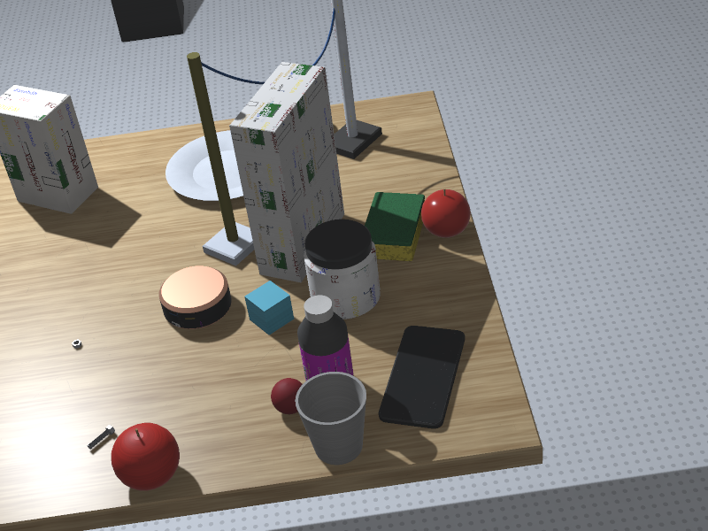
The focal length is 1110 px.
A straight line from the box at (x=288, y=166) to pixel (x=465, y=357) would be 30 centimetres long.
Taking depth into account, the phone at (x=422, y=377) and the can at (x=195, y=297) are 30 centimetres apart.
Along the camera's viewing axis, the box at (x=288, y=166) is 129 centimetres out.
The direct distance between pixel (x=50, y=187) and the bolt at (x=103, y=434) works out to 45 centimetres.
